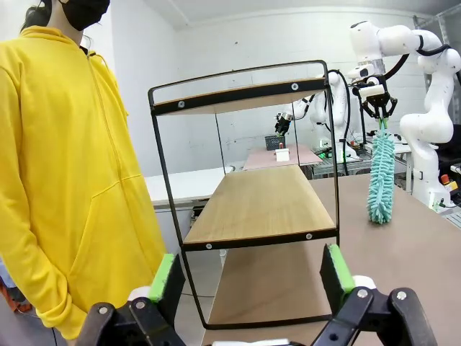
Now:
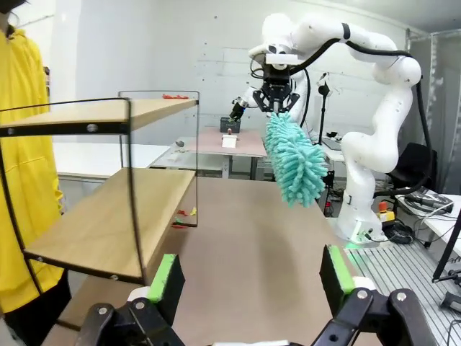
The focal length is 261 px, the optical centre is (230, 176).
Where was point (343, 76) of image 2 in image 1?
hidden
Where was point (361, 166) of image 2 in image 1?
[423, 142]
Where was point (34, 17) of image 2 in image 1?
hidden
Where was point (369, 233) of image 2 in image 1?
[443, 202]
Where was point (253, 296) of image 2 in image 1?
[385, 258]
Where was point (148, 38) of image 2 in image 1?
[177, 73]
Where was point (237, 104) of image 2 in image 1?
[282, 118]
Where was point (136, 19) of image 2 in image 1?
[163, 55]
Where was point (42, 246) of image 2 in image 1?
[204, 235]
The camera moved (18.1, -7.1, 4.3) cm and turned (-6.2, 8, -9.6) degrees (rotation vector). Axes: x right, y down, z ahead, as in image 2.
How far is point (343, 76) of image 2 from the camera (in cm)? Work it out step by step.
Match in image 1: hidden, so can't triangulate
Estimated depth ≈ 342.4 cm
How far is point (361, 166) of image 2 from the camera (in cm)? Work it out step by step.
Match in image 1: (423, 142)
Lens distortion: too large to triangulate
Estimated depth ≈ 85.7 cm
